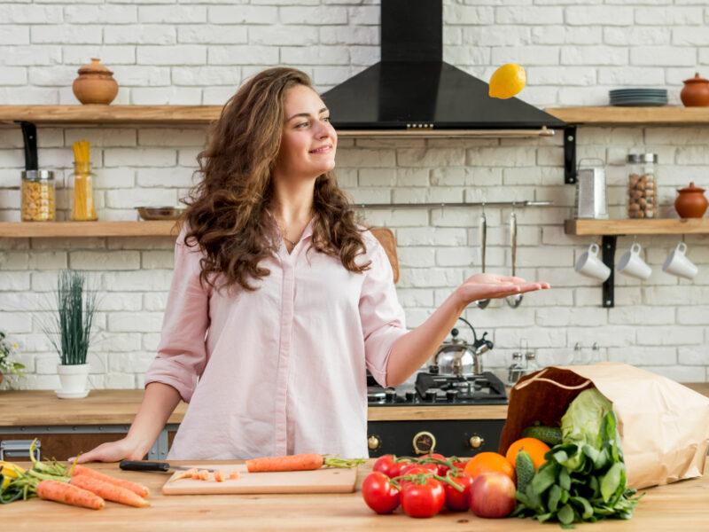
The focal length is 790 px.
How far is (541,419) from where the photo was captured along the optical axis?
58.2 inches

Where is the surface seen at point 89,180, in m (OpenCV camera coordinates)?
(-1.07, -0.34, 3.19)

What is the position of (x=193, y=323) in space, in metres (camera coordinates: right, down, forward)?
(-0.38, 0.14, 1.87)

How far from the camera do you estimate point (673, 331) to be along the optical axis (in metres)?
3.38

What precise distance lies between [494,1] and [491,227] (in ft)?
3.11

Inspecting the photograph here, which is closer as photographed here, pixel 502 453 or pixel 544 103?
pixel 502 453

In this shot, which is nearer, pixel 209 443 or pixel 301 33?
pixel 209 443

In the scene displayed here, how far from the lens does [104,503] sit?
4.42 feet

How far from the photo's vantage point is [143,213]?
311 cm

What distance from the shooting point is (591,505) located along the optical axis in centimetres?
124

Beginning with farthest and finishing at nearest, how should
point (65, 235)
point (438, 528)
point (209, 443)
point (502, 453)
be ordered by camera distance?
1. point (65, 235)
2. point (209, 443)
3. point (502, 453)
4. point (438, 528)

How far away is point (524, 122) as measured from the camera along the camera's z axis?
9.22 feet

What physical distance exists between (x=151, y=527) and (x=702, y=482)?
100 cm

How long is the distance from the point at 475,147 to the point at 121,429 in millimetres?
1803

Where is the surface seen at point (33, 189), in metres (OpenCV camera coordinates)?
(-1.27, -0.30, 3.12)

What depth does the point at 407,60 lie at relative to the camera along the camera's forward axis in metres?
3.11

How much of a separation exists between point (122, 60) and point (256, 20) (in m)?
0.58

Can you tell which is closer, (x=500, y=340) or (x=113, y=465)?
(x=113, y=465)

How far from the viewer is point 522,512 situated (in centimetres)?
127

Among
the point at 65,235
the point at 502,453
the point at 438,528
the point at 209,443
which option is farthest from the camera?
the point at 65,235

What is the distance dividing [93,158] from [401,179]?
129cm

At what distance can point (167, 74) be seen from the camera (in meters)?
3.29

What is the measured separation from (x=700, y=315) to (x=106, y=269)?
253 cm
